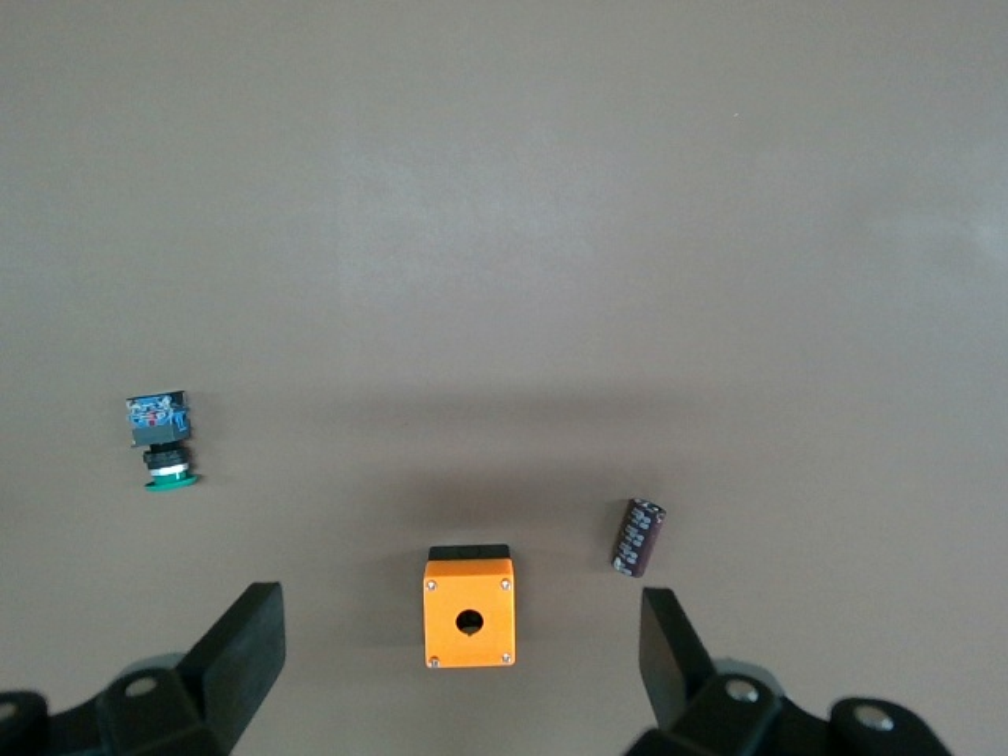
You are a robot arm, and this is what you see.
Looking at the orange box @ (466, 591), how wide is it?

Roughly 7.1 centimeters.

